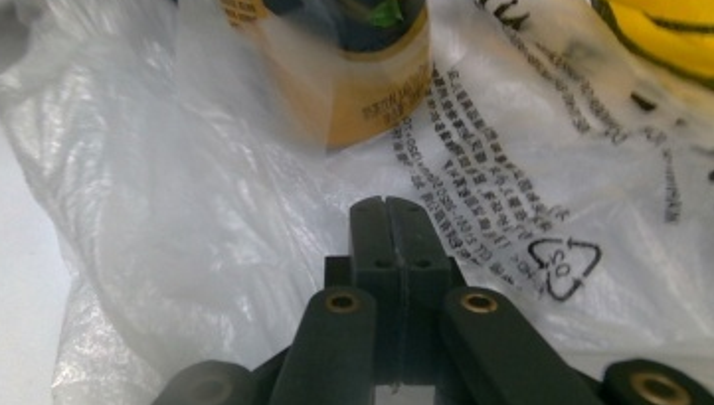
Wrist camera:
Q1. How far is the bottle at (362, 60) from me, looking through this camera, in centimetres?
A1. 11.2

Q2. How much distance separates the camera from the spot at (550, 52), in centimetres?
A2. 13.1

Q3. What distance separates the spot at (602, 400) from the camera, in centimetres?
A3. 5.7

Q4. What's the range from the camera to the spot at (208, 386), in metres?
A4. 0.056

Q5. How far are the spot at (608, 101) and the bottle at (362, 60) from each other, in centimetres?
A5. 6.9

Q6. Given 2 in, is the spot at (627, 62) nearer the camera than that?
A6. No.

